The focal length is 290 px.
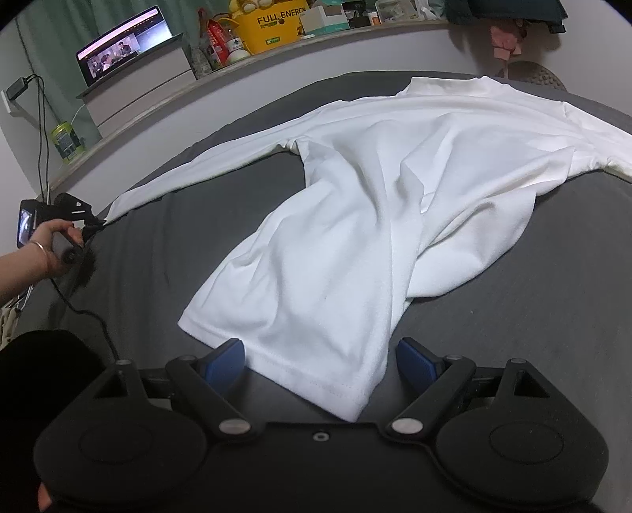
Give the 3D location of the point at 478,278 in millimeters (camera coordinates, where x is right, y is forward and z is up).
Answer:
(105, 176, -4)

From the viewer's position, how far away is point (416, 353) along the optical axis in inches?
4.65

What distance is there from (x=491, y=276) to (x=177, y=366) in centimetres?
18.8

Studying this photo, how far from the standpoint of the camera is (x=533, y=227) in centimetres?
18.8

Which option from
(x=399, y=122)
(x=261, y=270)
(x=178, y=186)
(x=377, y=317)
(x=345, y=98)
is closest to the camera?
(x=377, y=317)

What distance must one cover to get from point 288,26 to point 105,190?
3.322 feet

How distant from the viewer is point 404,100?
1.265 feet

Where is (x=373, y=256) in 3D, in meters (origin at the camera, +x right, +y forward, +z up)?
(0.032, 0.176, 0.010)

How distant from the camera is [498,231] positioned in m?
0.17

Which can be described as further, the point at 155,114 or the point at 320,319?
the point at 155,114

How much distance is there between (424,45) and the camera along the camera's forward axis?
94.7 cm

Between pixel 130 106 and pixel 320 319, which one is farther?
pixel 130 106

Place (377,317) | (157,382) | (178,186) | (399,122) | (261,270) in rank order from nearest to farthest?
(157,382) < (377,317) < (261,270) < (399,122) < (178,186)

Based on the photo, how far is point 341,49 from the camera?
77.4cm

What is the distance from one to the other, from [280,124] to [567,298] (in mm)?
565

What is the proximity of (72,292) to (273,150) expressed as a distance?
40.2 cm

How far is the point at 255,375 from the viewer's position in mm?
172

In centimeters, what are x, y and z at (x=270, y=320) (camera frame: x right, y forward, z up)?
(-3.2, 18.2, -3.0)

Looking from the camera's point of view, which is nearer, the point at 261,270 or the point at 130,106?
the point at 261,270

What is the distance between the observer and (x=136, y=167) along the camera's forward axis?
0.61 meters

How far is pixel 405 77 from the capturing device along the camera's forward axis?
0.58 meters

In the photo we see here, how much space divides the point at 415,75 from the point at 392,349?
70.3cm

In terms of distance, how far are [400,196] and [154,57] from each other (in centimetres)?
72.3
